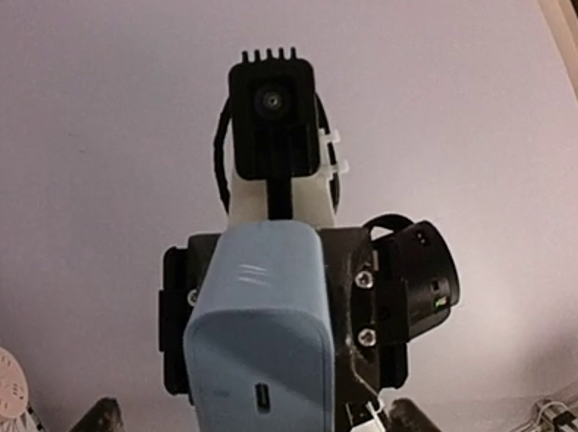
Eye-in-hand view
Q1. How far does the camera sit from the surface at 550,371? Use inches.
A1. 29.0 inches

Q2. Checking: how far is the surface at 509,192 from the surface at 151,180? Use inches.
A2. 20.2 inches

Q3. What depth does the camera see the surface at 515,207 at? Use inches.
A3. 27.3 inches

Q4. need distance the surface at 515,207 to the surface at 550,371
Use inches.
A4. 11.6 inches

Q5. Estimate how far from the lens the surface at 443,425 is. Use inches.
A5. 28.9 inches

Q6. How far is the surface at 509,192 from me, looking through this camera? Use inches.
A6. 27.2 inches

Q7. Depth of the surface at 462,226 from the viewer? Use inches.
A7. 27.3 inches

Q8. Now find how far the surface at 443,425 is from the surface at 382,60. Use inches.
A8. 22.4 inches

